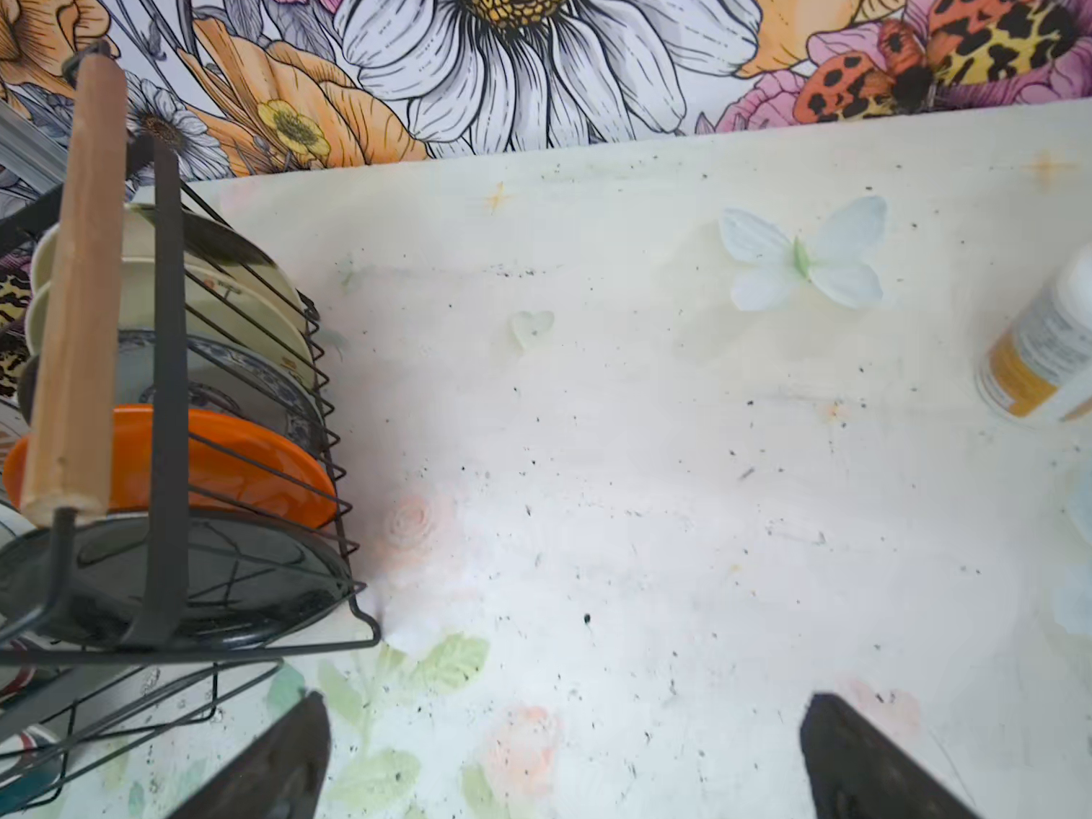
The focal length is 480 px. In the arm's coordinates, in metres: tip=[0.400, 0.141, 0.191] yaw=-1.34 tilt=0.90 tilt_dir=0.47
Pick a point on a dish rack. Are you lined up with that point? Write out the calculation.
Dish rack: at (97, 665)
Going straight down, the gripper lands at: (661, 687)
Gap right in the image ≈ -0.163 m
Gap up in the image ≈ 0.011 m
Image right, in the arm's axes = (cos(yaw), sin(yaw)) = (cos(-1.34), sin(-1.34)) = (0.229, -0.973)
Image up, in the arm's axes = (-sin(yaw), cos(yaw)) = (0.973, 0.229)
Move = gap right * image right + gap up * image up = -0.163 * (0.229, -0.973) + 0.011 * (0.973, 0.229) = (-0.027, 0.161) m
New position = tip + move = (0.400, 0.141) + (-0.027, 0.161) = (0.373, 0.302) m
Length of the move = sqrt((-0.027)^2 + 0.161^2) = 0.163 m
Lined up (within 0.02 m)? 0.163 >= 0.02, so no
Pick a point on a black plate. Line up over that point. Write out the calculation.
Black plate: at (275, 611)
Going straight down, the gripper lands at: (661, 687)
Gap right in the image ≈ -0.226 m
Gap up in the image ≈ 0.040 m
Image right, in the arm's axes = (cos(yaw), sin(yaw)) = (cos(-1.34), sin(-1.34)) = (0.229, -0.973)
Image up, in the arm's axes = (-sin(yaw), cos(yaw)) = (0.973, 0.229)
Move = gap right * image right + gap up * image up = -0.226 * (0.229, -0.973) + 0.040 * (0.973, 0.229) = (-0.013, 0.229) m
New position = tip + move = (0.400, 0.141) + (-0.013, 0.229) = (0.387, 0.370) m
Length of the move = sqrt((-0.013)^2 + 0.229^2) = 0.229 m
Lined up already (within 0.02 m)? 0.229 >= 0.02, so no
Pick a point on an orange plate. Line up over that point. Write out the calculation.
Orange plate: at (270, 454)
Going straight down, the gripper lands at: (661, 687)
Gap right in the image ≈ -0.191 m
Gap up in the image ≈ 0.110 m
Image right, in the arm's axes = (cos(yaw), sin(yaw)) = (cos(-1.34), sin(-1.34)) = (0.229, -0.973)
Image up, in the arm's axes = (-sin(yaw), cos(yaw)) = (0.973, 0.229)
Move = gap right * image right + gap up * image up = -0.191 * (0.229, -0.973) + 0.110 * (0.973, 0.229) = (0.063, 0.211) m
New position = tip + move = (0.400, 0.141) + (0.063, 0.211) = (0.463, 0.352) m
Length of the move = sqrt(0.063^2 + 0.211^2) = 0.220 m
Lined up already (within 0.02 m)? 0.220 >= 0.02, so no
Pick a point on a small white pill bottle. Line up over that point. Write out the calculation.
Small white pill bottle: at (1049, 376)
Going straight down, the gripper lands at: (661, 687)
Gap right in the image ≈ 0.186 m
Gap up in the image ≈ 0.120 m
Image right, in the arm's axes = (cos(yaw), sin(yaw)) = (cos(-1.34), sin(-1.34)) = (0.229, -0.973)
Image up, in the arm's axes = (-sin(yaw), cos(yaw)) = (0.973, 0.229)
Move = gap right * image right + gap up * image up = 0.186 * (0.229, -0.973) + 0.120 * (0.973, 0.229) = (0.159, -0.153) m
New position = tip + move = (0.400, 0.141) + (0.159, -0.153) = (0.559, -0.012) m
Length of the move = sqrt(0.159^2 + (-0.153)^2) = 0.221 m
Lined up already (within 0.02 m)? 0.221 >= 0.02, so no
